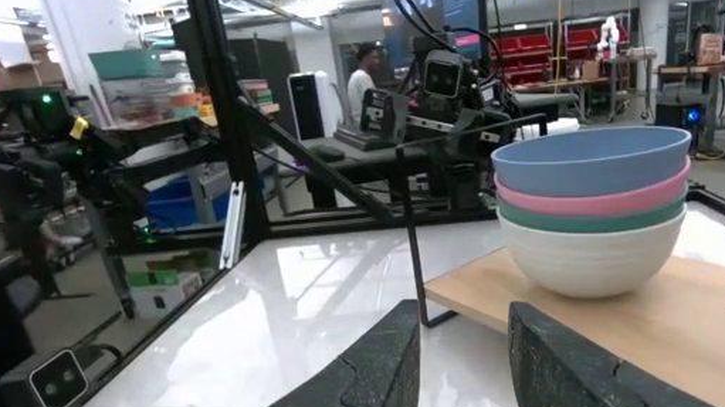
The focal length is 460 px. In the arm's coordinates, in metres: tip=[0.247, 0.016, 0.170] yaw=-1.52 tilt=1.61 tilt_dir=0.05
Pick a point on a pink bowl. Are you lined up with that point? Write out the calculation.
Pink bowl: pixel (626, 203)
Where the gripper would land if it went straight down: below the image
Offset right in the image ≈ 0.130 m
Offset up in the image ≈ 0.220 m
Image right, in the arm's axes = (cos(yaw), sin(yaw)) = (cos(-1.52), sin(-1.52)) = (0.051, -0.999)
Image up, in the arm's axes = (-sin(yaw), cos(yaw)) = (0.999, 0.051)
Move = offset right × image right + offset up × image up = 0.130 × (0.051, -0.999) + 0.220 × (0.999, 0.051) = (0.226, -0.119) m
Target = tip + move = (0.247, 0.016) + (0.226, -0.119) = (0.473, -0.103) m
Length of the move = √(0.226² + (-0.119)²) = 0.255 m
Lined up (within 0.02 m)? 0.255 ≥ 0.02, so no
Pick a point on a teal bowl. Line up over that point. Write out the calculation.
Teal bowl: pixel (535, 220)
Where the gripper would land if it went straight down: below the image
Offset right in the image ≈ 0.070 m
Offset up in the image ≈ 0.244 m
Image right, in the arm's axes = (cos(yaw), sin(yaw)) = (cos(-1.52), sin(-1.52)) = (0.051, -0.999)
Image up, in the arm's axes = (-sin(yaw), cos(yaw)) = (0.999, 0.051)
Move = offset right × image right + offset up × image up = 0.070 × (0.051, -0.999) + 0.244 × (0.999, 0.051) = (0.247, -0.057) m
Target = tip + move = (0.247, 0.016) + (0.247, -0.057) = (0.494, -0.041) m
Length of the move = √(0.247² + (-0.057)²) = 0.253 m
Lined up already (within 0.02 m)? 0.253 ≥ 0.02, so no
